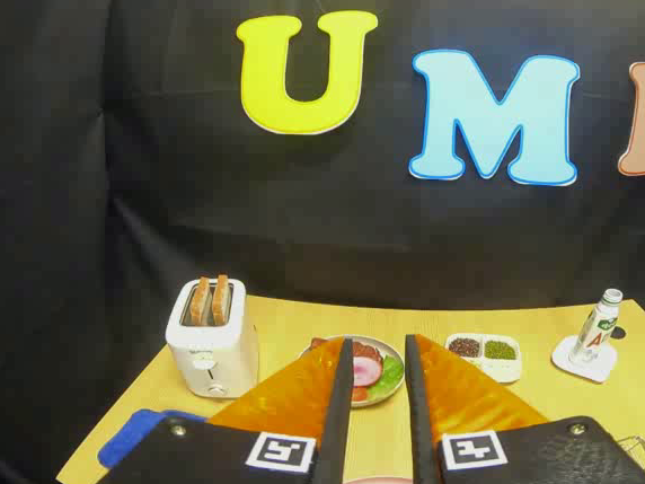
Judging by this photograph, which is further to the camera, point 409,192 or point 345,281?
point 345,281

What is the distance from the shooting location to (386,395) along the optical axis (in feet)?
1.877

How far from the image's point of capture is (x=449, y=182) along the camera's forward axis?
71.5 centimetres

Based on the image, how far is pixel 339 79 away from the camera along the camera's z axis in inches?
25.82

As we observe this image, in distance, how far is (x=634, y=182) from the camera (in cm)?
62.4

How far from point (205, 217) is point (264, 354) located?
389 millimetres

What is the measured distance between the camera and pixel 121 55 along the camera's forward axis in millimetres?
715

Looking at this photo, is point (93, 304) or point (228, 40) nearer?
point (228, 40)

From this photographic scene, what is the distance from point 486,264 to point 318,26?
701mm

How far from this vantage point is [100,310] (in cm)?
89.6

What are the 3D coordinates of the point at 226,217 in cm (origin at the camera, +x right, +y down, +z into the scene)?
(-22.8, -6.1, 84.9)

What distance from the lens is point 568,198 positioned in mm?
679

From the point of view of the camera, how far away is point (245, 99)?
71.0 centimetres

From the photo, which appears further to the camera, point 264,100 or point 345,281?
point 345,281

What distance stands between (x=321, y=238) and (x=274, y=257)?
134mm

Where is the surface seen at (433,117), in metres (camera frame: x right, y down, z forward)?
(0.212, -0.275, 0.655)

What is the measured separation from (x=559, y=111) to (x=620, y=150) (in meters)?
0.195

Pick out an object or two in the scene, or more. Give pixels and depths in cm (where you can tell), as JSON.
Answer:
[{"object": "white toaster", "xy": [211, 340], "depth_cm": 50.5}, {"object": "blue cloth", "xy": [133, 434]}, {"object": "wire cutlery holder", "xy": [637, 452]}, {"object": "bottle", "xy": [595, 327], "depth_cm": 55.1}]
